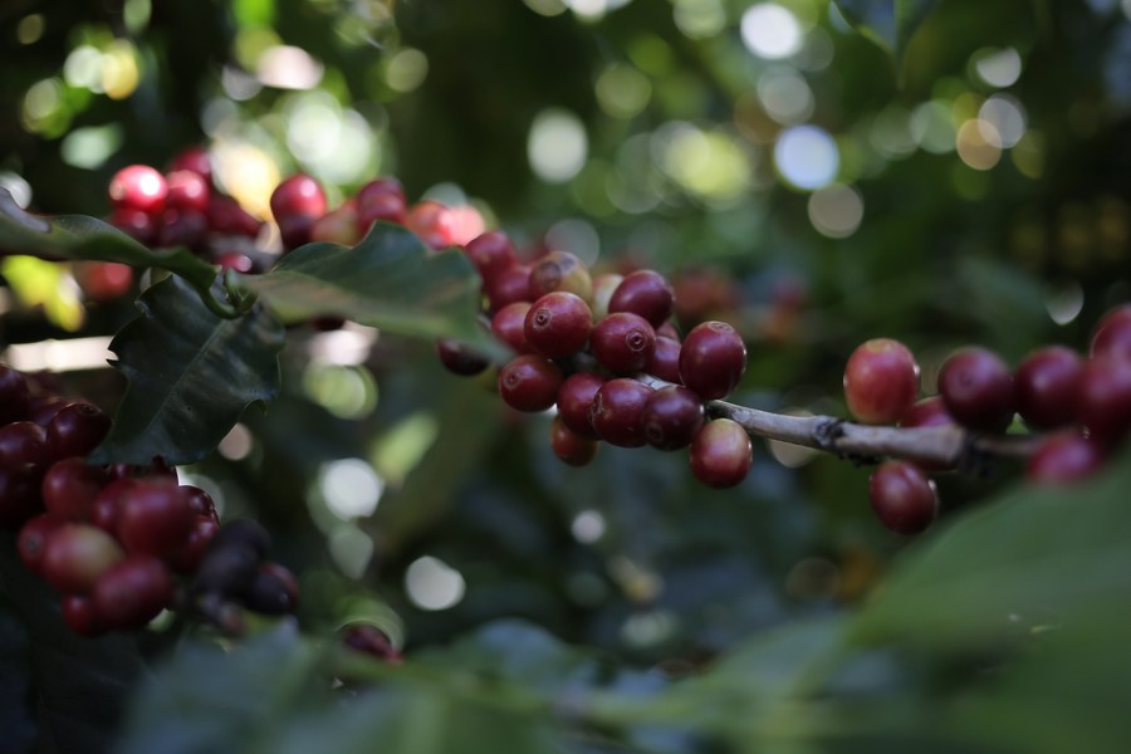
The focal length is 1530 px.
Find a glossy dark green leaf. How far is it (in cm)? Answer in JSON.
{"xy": [378, 288], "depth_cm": 26.1}
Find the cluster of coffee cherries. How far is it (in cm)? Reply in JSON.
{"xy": [606, 358], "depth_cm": 29.0}
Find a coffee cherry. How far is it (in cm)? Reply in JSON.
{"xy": [881, 381], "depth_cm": 26.7}
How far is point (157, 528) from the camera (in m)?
0.268
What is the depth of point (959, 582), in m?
0.213
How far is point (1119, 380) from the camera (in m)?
0.228
